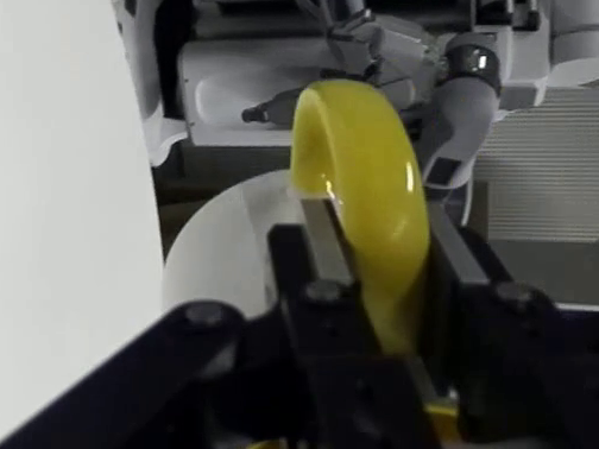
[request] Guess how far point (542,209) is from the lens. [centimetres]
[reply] 266.5
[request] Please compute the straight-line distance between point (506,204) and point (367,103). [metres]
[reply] 2.588
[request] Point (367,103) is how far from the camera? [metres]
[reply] 0.173
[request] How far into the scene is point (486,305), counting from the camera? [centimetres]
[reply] 13.1
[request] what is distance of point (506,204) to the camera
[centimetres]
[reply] 268.1
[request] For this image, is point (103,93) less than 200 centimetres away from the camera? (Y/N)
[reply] Y
